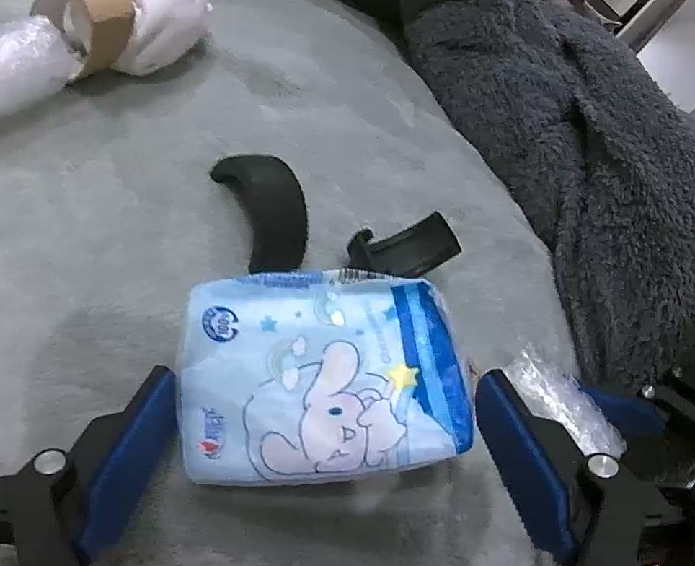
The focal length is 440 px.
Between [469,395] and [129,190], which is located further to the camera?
[129,190]

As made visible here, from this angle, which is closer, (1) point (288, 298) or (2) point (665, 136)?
(1) point (288, 298)

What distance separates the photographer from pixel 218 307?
4.67 inches

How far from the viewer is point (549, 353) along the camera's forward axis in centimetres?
21.1

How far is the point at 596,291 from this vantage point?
0.219 metres

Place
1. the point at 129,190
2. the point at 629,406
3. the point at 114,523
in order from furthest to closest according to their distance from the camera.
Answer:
the point at 629,406 > the point at 129,190 > the point at 114,523

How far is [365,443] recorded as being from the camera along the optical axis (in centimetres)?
10.0

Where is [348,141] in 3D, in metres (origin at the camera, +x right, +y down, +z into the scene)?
(0.001, -0.071, 0.214)

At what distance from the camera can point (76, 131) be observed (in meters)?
0.136

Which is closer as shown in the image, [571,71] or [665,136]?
[665,136]

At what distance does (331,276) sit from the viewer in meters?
0.133

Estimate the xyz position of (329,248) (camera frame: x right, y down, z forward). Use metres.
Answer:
(-0.007, -0.013, 0.171)

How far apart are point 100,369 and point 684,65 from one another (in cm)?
249.9

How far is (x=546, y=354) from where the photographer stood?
209mm

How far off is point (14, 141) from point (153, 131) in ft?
0.186

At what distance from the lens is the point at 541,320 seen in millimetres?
221

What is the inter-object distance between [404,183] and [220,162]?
98mm

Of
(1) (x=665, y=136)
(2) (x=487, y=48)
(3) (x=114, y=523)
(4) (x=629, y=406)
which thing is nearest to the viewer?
(3) (x=114, y=523)

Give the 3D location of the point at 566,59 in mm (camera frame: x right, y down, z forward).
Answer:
(184, -180, 300)

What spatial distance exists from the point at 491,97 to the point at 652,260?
153mm

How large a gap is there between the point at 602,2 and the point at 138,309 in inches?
84.06

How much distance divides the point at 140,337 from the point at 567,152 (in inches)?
10.08

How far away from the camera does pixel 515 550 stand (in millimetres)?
138
